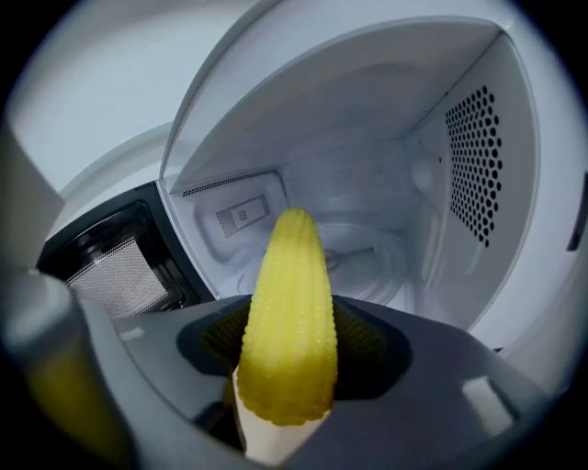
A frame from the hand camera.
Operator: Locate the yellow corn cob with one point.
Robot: (x=287, y=330)
